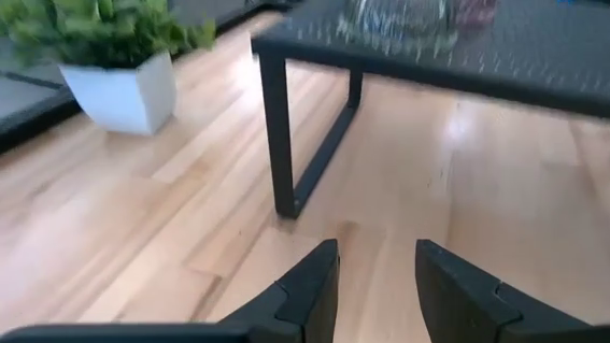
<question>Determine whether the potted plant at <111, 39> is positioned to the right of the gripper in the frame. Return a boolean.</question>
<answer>False</answer>
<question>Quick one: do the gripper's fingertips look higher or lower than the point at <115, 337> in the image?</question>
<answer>Higher</answer>
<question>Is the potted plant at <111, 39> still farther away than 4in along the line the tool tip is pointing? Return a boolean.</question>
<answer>True</answer>
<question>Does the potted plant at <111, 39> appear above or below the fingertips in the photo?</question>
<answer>Above</answer>
